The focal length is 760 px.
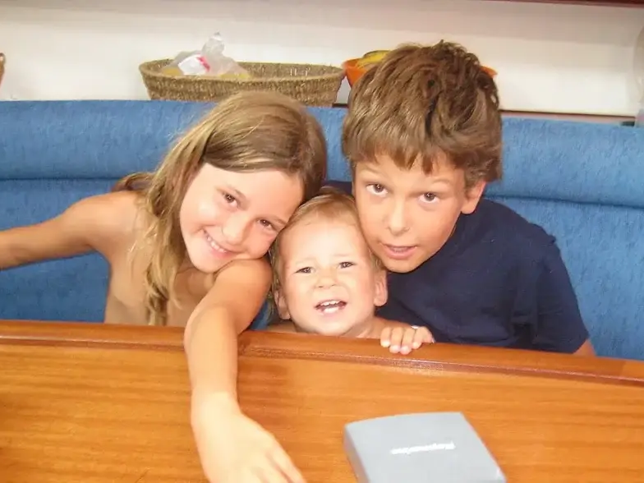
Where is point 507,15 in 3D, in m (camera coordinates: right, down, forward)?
(0.51, -0.62, 2.08)

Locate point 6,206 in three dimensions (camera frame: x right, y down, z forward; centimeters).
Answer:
(-70, -8, 171)

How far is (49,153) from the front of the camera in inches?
64.9

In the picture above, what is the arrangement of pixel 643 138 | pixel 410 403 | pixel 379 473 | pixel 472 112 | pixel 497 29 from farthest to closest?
pixel 497 29, pixel 643 138, pixel 472 112, pixel 410 403, pixel 379 473

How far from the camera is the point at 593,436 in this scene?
776 millimetres

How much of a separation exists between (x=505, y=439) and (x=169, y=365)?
1.29ft

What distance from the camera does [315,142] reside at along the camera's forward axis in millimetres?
1280

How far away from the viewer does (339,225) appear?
1246 millimetres

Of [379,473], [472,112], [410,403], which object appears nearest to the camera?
[379,473]

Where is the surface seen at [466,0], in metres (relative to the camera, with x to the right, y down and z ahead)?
(0.39, -0.66, 2.07)

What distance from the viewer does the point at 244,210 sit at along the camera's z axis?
1.20 meters

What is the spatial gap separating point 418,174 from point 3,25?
1.51 metres

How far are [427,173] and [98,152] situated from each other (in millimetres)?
797

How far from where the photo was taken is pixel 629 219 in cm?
159

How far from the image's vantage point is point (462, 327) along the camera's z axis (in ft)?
4.47

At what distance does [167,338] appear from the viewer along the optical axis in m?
0.94

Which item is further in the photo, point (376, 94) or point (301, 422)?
point (376, 94)

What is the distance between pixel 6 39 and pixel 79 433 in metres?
1.71

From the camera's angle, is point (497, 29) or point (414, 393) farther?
point (497, 29)

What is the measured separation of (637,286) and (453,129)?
69 cm

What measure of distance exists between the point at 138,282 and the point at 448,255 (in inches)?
22.8

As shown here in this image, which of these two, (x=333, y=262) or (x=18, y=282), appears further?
(x=18, y=282)

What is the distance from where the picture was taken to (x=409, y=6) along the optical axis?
81.9 inches
